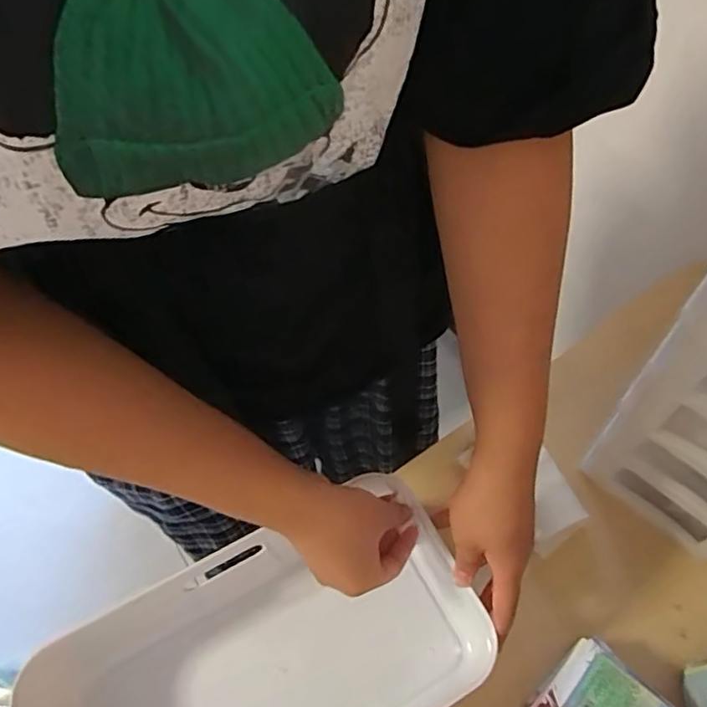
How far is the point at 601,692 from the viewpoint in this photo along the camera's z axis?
381 millimetres

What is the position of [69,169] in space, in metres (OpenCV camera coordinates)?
(-0.089, -0.058, 0.207)

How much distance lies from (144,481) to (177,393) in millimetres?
53

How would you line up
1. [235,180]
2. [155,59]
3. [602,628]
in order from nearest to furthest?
[155,59], [235,180], [602,628]

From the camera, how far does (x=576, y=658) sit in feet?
1.34

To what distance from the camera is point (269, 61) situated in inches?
8.11

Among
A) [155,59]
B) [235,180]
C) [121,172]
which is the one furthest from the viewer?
[235,180]

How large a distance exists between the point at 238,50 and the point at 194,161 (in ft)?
0.14

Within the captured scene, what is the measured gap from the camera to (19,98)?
18.5cm

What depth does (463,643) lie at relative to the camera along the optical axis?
45.6cm

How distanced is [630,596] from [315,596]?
27.3 centimetres

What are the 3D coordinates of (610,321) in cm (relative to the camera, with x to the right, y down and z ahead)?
(33.2, -4.0, 72.5)

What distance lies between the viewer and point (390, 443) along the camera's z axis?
23.17 inches

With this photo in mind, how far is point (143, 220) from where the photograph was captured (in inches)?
9.50

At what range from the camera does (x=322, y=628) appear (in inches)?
18.81

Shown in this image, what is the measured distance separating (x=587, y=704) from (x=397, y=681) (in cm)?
15.0

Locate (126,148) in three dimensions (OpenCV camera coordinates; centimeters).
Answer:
(-7.2, -6.5, 20.9)

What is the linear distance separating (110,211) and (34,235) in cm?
2.6

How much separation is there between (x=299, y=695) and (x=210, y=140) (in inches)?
16.29

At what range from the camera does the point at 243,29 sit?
0.652ft

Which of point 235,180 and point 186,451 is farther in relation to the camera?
point 186,451

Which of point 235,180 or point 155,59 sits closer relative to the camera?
point 155,59

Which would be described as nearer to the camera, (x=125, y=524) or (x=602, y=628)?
(x=602, y=628)
